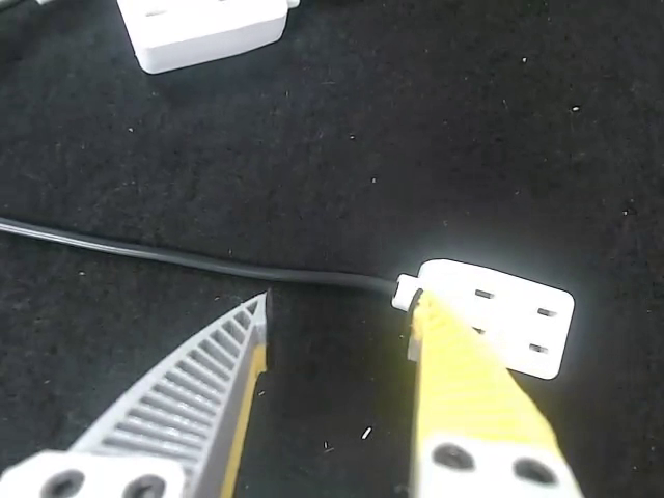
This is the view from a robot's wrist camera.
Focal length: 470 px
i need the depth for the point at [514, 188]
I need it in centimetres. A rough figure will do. 18
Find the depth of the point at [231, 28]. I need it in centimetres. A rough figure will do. 15
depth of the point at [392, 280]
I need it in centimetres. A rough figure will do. 17
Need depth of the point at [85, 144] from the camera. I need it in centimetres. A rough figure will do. 16
